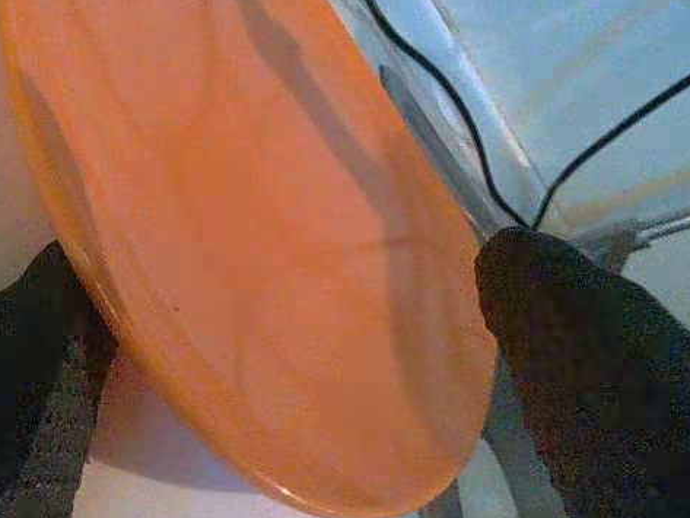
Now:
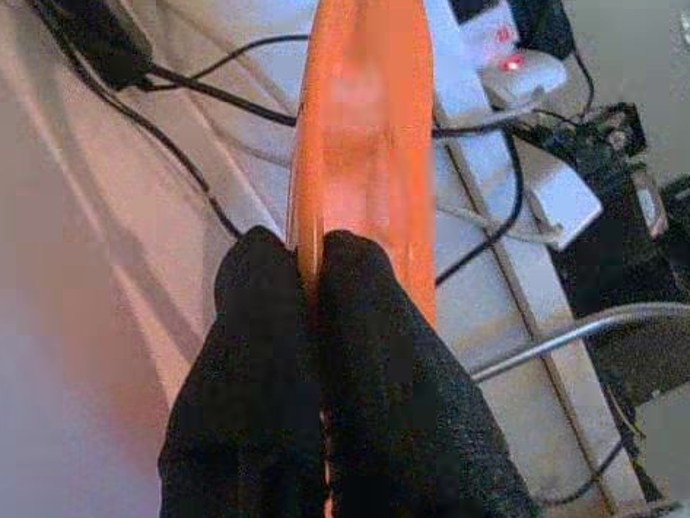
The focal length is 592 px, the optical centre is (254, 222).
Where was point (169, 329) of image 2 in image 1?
hidden
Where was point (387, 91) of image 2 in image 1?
out of view
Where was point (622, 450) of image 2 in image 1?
out of view
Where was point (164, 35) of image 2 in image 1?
out of view
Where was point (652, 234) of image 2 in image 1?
out of view
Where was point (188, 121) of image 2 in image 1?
out of view
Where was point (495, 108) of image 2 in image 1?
out of view
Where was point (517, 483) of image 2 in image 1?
on the gripper
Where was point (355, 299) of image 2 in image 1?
on the gripper
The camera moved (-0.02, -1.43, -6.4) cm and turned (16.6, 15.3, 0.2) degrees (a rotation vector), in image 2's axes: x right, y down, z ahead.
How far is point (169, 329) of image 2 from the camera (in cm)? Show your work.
Match in image 1: hidden, so can't triangulate
Estimated depth ≈ 29.9 cm
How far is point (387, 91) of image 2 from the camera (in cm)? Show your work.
Match in image 1: out of view, so can't triangulate
Estimated depth ≈ 20.5 cm
